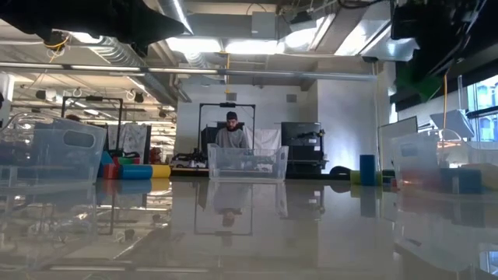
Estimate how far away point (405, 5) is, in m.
0.401
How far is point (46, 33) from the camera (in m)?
0.388
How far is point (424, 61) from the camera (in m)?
0.387
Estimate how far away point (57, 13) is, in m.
0.367
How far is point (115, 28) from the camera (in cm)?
37.9
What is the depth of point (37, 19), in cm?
36.8
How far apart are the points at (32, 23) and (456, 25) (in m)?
0.609
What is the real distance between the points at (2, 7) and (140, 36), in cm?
18.9
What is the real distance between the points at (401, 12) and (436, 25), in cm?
5.9
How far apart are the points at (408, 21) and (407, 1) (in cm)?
3.1
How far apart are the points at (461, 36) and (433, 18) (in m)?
0.057
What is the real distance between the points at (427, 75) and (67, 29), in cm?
55.8
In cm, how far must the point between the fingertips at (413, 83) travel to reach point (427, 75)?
2.1
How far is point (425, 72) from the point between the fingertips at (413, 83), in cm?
2.1
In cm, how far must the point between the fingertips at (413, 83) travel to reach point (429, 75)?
2.9
